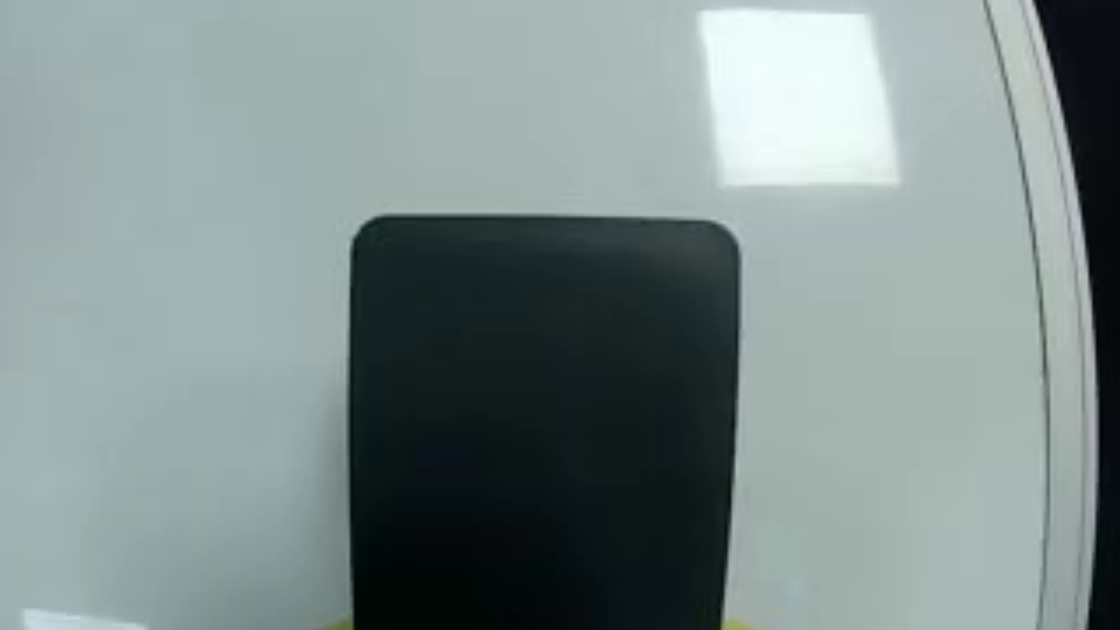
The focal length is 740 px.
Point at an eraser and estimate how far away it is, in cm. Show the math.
Location: (540, 533)
Edges: (351, 576), (722, 588)
Size in the image = sqrt((722 - 351)**2 + (588 - 576)**2) = 371 px
Physical size ~ 4.7 cm
Depth = focal length * physical size / size in the image = 740 * 4.7 / 371 = 9.4 cm
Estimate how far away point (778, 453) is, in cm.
15.1
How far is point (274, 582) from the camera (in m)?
0.159
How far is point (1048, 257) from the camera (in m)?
0.146
